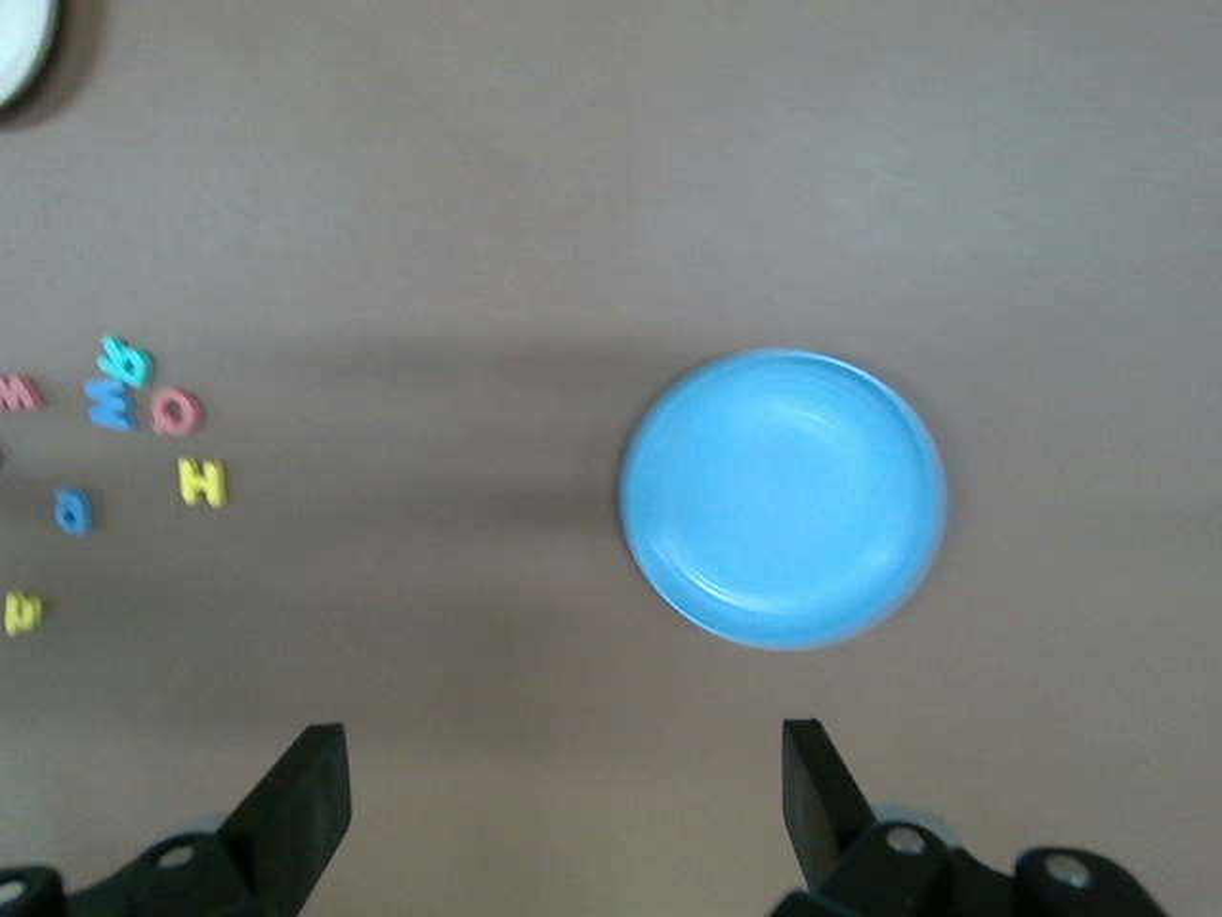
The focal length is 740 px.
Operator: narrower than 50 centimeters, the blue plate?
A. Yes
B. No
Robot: A
